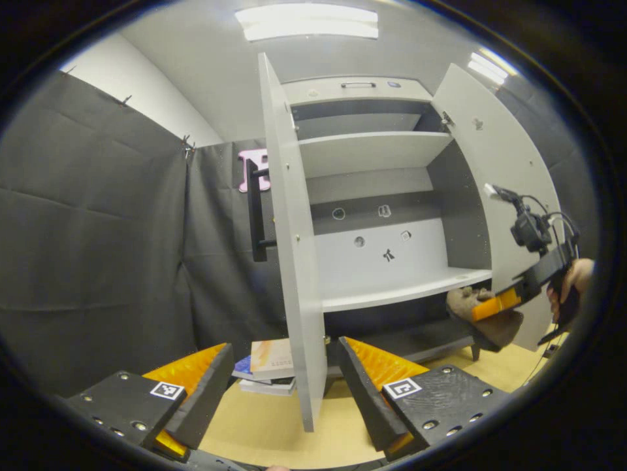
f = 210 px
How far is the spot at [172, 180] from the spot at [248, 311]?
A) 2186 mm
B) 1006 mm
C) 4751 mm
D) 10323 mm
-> B)
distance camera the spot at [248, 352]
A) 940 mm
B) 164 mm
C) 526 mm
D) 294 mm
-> A)
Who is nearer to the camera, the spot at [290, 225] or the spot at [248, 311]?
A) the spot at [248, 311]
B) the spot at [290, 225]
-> B)
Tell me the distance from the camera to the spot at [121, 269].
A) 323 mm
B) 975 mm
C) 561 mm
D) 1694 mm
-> C)
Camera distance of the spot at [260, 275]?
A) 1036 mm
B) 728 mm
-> A)
